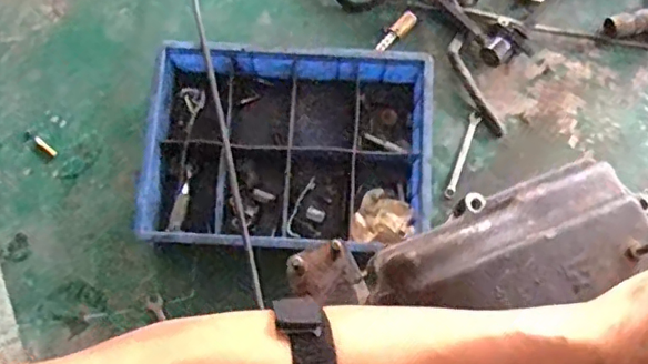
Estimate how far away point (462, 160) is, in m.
1.070
